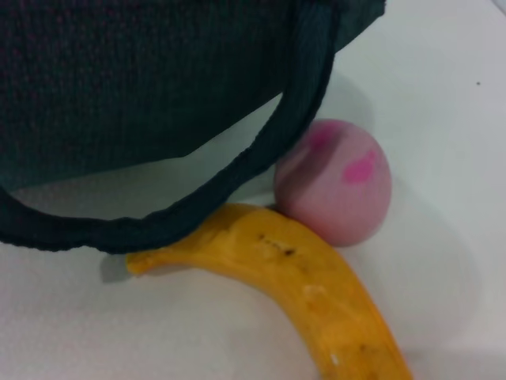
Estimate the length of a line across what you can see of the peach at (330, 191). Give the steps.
True span ≈ 5.6 cm
Edge pixels: (308, 226), (368, 133)
Span in pixels = √((368 − 308)² + (226 − 133)²) = 111 px
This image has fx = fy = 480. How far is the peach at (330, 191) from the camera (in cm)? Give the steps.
Depth = focal length × true span ÷ span in pixels = 480 × 5.6 ÷ 111 = 24.2 cm
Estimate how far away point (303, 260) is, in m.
0.212
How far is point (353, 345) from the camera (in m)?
0.195
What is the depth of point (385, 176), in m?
0.235
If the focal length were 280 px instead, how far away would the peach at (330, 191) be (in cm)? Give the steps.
Depth = focal length × true span ÷ span in pixels = 280 × 5.6 ÷ 111 = 14.1 cm
